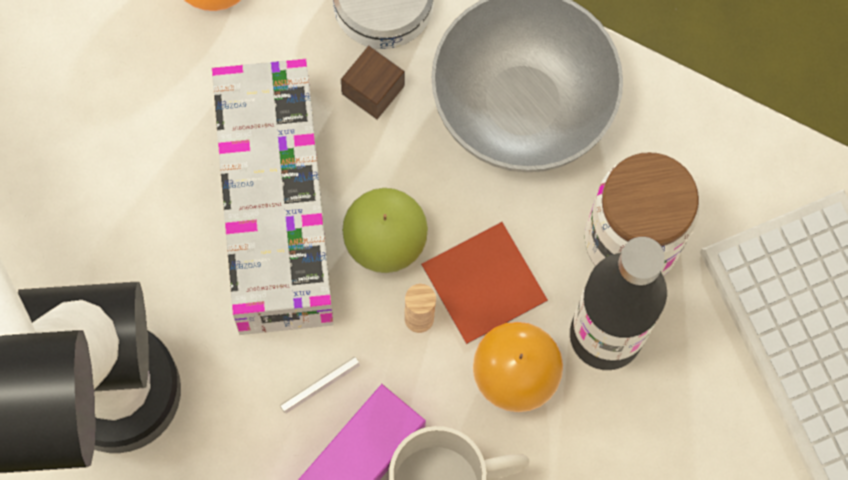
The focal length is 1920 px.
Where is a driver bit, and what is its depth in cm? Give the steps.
Position in the image: (320, 385)
Endpoints: (282, 409), (357, 360)
Size in the image = √((357 − 282)² + (409 − 360)²) = 90 px
Actual size ≈ 7.1 cm
Depth = focal length × actual size ÷ size in the image = 1920 × 7.1 ÷ 90 = 151.5 cm
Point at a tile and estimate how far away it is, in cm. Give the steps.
Position in the image: (484, 282)
Endpoints: (444, 304), (524, 259)
Size in the image = √((524 − 444)² + (304 − 259)²) = 92 px
Actual size ≈ 7.5 cm
Depth = focal length × actual size ÷ size in the image = 1920 × 7.5 ÷ 92 = 156.5 cm
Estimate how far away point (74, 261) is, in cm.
156.1
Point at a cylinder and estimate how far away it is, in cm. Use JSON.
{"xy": [419, 308], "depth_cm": 148.8}
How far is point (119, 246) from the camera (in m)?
1.565
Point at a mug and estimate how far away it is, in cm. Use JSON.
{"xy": [449, 458], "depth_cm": 151.8}
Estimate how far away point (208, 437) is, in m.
1.523
